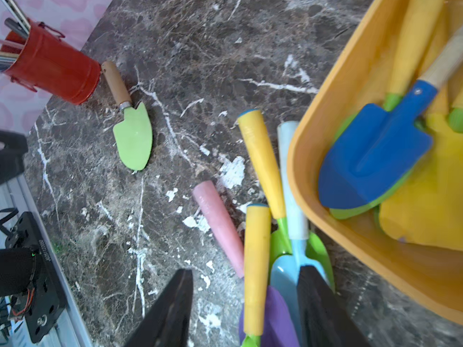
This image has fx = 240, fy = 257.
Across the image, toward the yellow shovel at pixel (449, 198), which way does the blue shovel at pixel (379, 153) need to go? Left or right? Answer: right
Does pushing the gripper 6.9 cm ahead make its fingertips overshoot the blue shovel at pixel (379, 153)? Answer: no
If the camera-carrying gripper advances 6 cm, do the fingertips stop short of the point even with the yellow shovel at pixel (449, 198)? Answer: yes
